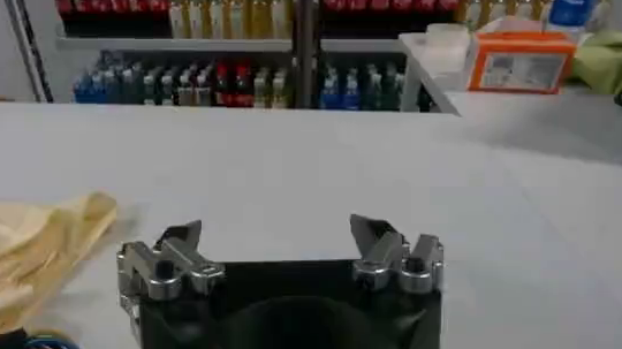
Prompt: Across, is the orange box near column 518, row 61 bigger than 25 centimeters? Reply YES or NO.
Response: NO

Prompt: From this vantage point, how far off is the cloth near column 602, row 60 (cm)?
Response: 66.9

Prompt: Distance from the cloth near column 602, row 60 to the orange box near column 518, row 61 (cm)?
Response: 16.2

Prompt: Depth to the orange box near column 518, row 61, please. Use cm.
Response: 65.2

